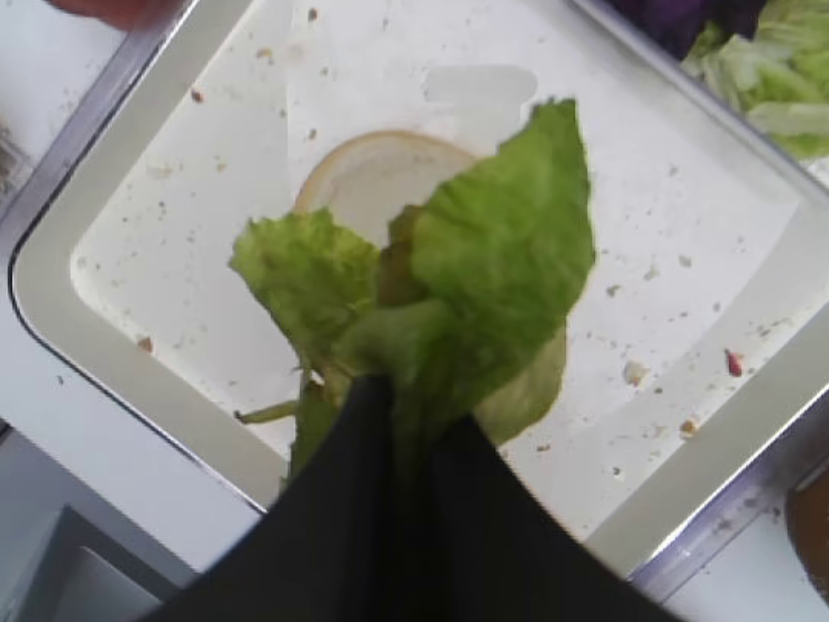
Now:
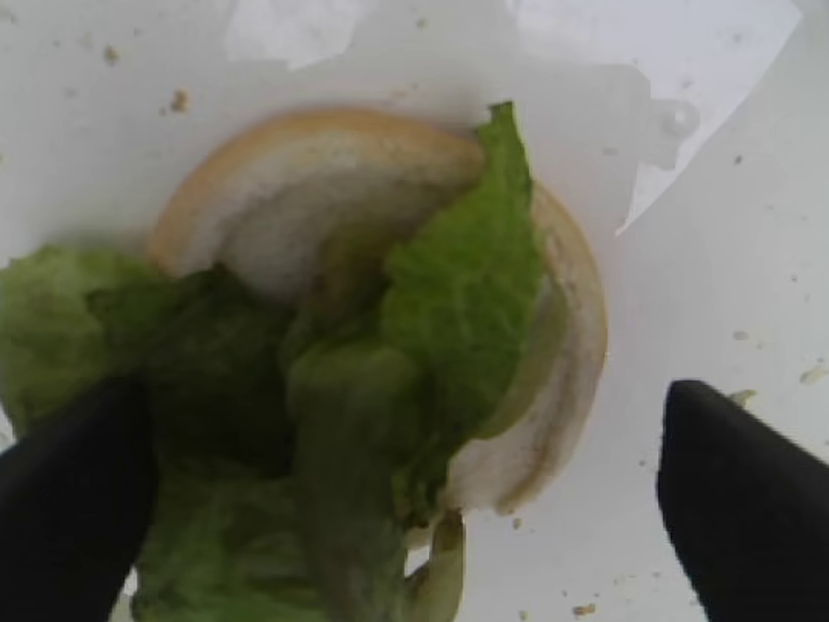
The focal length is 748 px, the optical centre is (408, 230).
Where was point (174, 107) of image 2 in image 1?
[310, 137]
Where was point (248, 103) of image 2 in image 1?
[344, 133]
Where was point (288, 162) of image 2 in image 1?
[364, 151]
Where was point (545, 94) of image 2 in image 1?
[485, 123]
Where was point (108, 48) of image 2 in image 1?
[282, 110]
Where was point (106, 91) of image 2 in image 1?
[279, 130]
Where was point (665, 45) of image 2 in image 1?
[538, 98]
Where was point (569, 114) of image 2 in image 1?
[498, 133]
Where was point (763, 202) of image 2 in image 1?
[599, 174]
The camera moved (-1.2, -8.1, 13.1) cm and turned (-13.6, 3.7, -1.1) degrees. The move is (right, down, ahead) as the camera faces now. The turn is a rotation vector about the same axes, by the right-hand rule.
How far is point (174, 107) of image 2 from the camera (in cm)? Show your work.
Same point in image 1: (310, 137)
Lens distortion: small
Corrected for the turn = (310, 137) rotated by (13.6, -3.7, 1.1) degrees = (256, -57)
Parallax in y = -57 − 107 = -164 px
Pixels from centre = -57 − 230 = -287 px
Depth = (focal length × move down − pixels from centre × move ahead) / parallax = (748 × (-8.1) − (-287) × 13.1) / (-164) = (-6058.8 − (-3759.7)) / (-164) = -2299.1 / (-164) = 14.0 cm
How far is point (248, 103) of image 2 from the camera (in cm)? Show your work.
Same point in image 1: (344, 133)
Lens distortion: small
Corrected for the turn = (344, 133) rotated by (13.6, -3.7, 1.1) degrees = (293, -60)
Parallax in y = -60 − 103 = -163 px
Pixels from centre = -60 − 230 = -290 px
Depth = (focal length × move down − pixels from centre × move ahead) / parallax = (748 × (-8.1) − (-290) × 13.1) / (-163) = (-6058.8 − (-3799)) / (-163) = -2259.8 / (-163) = 13.9 cm
